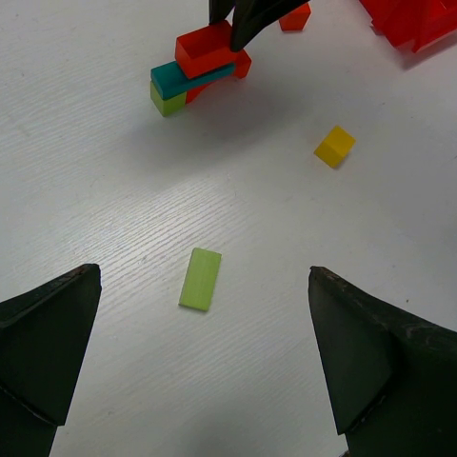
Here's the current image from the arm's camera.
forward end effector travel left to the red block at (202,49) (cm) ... 23
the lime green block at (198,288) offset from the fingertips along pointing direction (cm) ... 8
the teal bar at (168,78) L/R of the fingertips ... left
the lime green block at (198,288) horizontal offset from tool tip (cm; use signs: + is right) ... -1
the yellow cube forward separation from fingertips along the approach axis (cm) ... 21
